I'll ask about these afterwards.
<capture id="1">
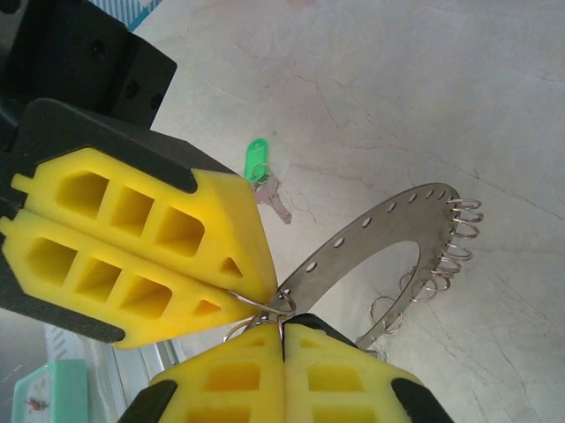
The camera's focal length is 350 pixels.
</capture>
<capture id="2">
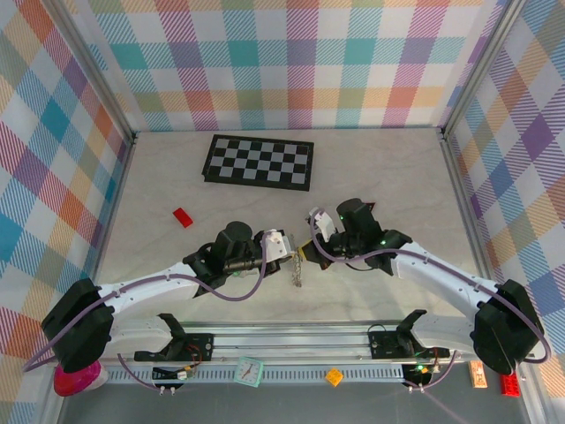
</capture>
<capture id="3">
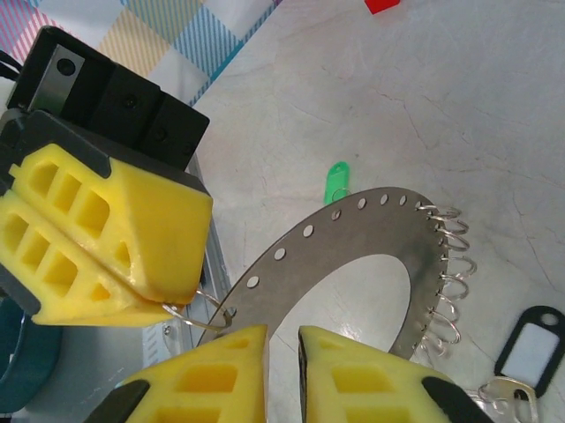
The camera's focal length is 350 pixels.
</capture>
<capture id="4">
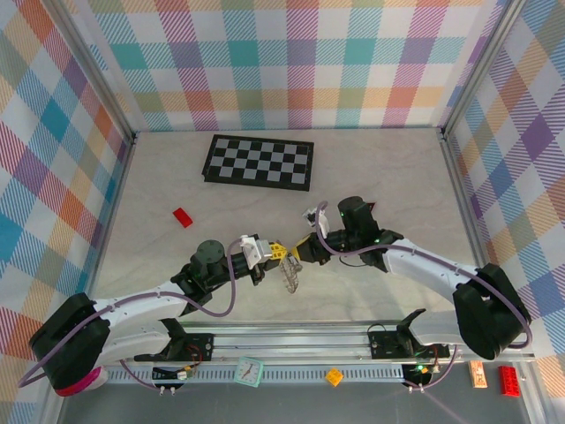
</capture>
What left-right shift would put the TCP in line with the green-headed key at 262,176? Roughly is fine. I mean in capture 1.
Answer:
left by 16 mm
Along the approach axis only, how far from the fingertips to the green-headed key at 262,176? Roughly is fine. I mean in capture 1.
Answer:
218 mm
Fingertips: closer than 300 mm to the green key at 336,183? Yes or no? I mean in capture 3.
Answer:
yes
